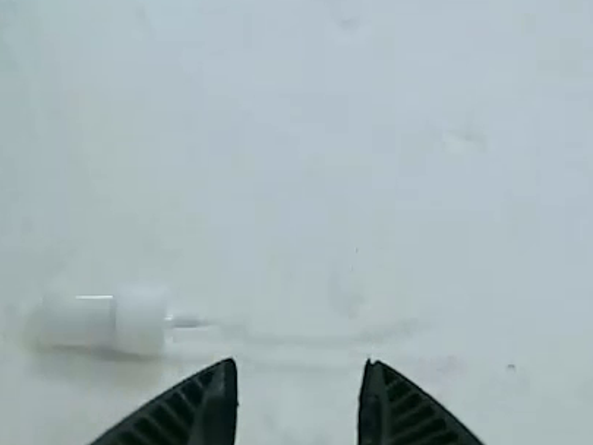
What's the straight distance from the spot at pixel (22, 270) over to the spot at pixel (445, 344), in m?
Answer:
0.166
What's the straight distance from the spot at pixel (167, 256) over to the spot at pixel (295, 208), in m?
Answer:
0.061
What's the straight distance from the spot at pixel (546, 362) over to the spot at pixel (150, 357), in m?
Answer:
0.149
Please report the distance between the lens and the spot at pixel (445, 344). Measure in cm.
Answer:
25.2
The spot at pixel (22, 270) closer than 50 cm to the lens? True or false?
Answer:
True
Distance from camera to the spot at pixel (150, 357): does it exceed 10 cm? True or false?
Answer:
True
